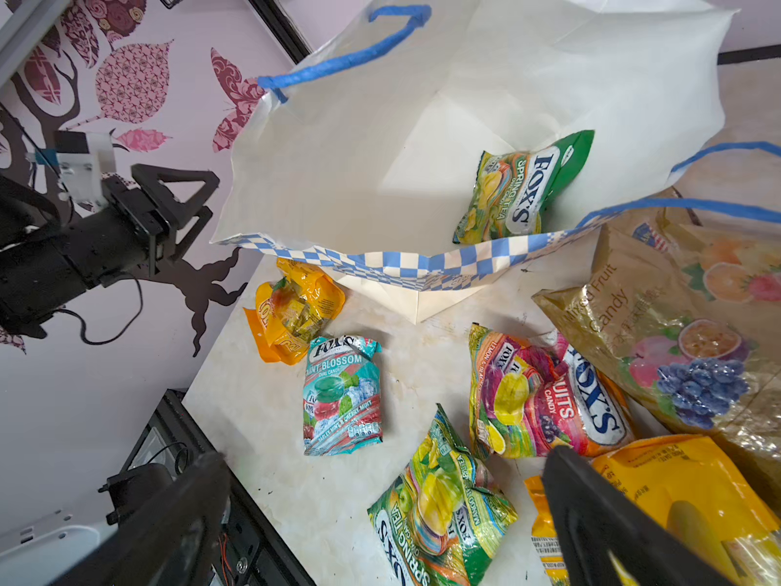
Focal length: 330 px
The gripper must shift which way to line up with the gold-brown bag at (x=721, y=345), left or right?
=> Hmm, right.
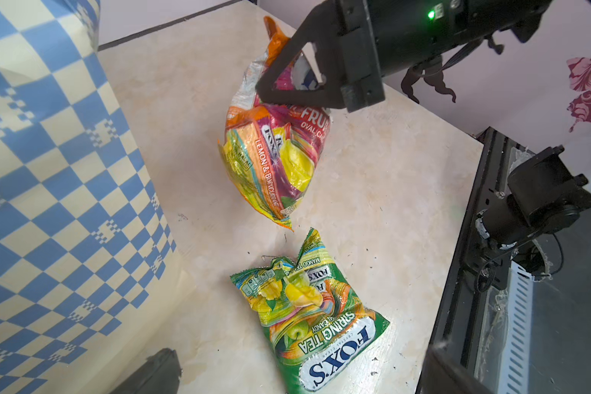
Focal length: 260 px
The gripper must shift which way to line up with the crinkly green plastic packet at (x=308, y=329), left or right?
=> Hmm, right.
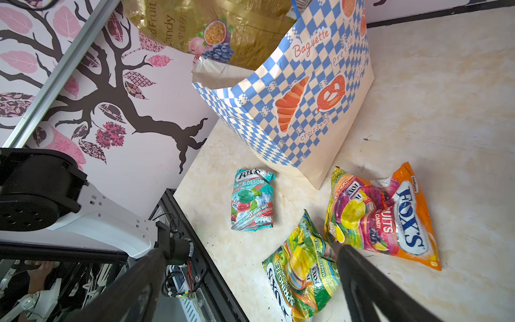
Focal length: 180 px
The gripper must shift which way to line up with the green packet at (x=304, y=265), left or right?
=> Hmm, right.
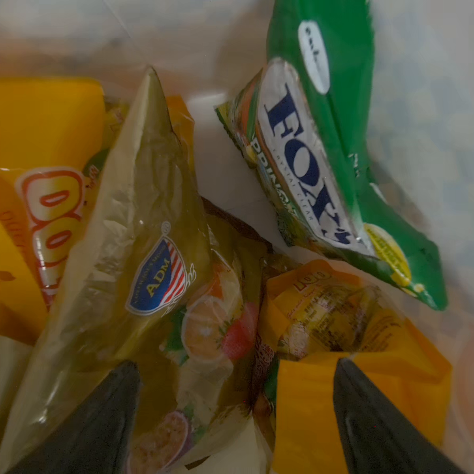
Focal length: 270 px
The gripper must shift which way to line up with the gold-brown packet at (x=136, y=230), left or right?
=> Hmm, left.
